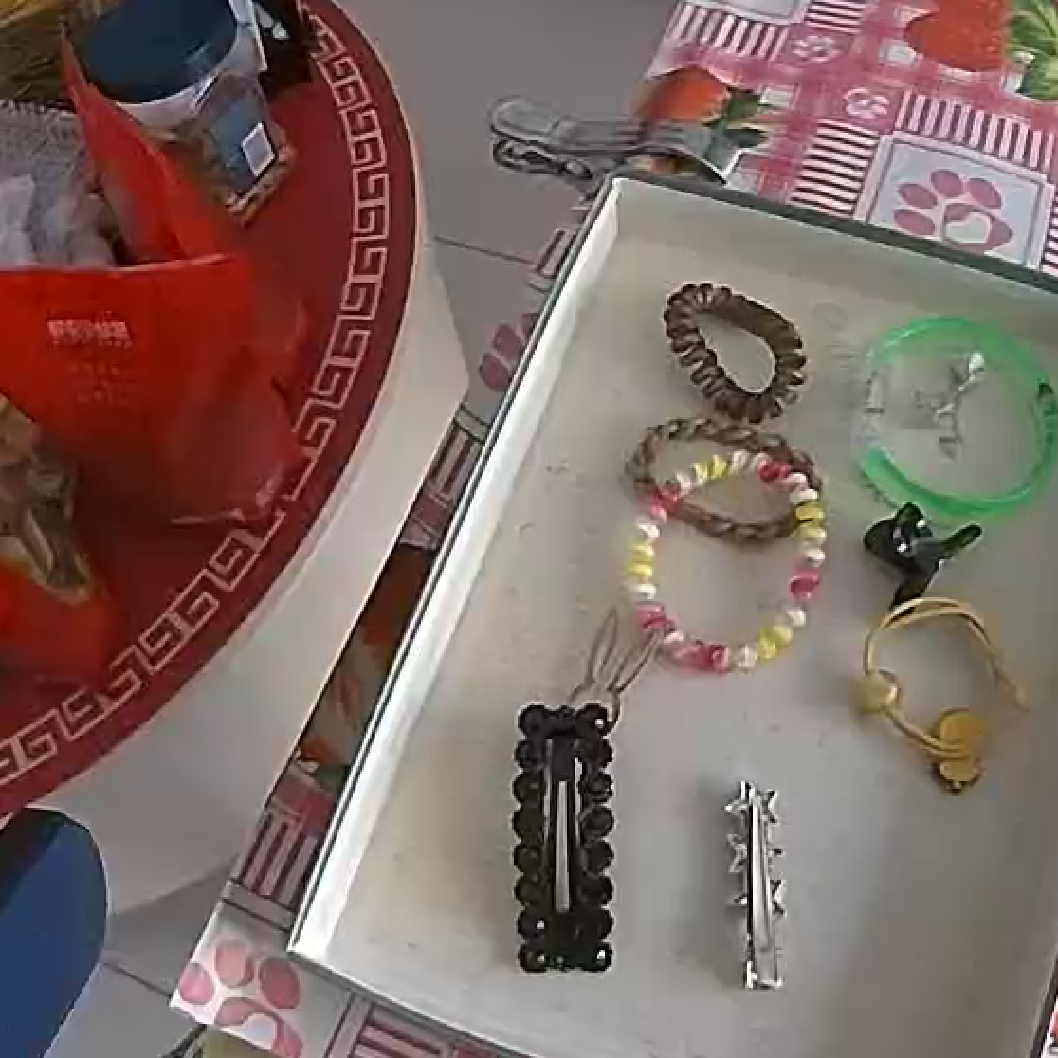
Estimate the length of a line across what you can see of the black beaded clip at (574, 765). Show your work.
True size ≈ 10.2 cm
Opposite edges: (546, 970), (592, 645)
Size in the image = sqrt((592 - 546)^2 + (970 - 645)^2) = 328 px
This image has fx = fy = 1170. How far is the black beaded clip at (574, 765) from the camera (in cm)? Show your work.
Distance = focal length * true size / size in the image = 1170 * 10.2 / 328 = 36.4 cm
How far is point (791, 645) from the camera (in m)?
0.366
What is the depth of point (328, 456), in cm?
63.8
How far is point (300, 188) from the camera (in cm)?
72.6
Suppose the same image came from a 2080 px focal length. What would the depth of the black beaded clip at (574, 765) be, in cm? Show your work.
Distance = focal length * true size / size in the image = 2080 * 10.2 / 328 = 64.7 cm
